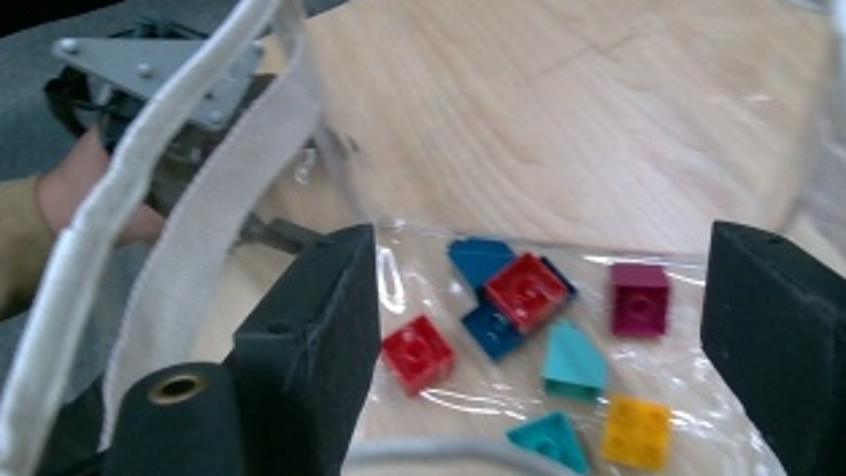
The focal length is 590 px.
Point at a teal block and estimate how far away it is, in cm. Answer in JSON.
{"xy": [574, 363], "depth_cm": 29.9}
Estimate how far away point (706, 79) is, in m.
0.422
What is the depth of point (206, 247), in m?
0.212
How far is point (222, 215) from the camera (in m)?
0.216
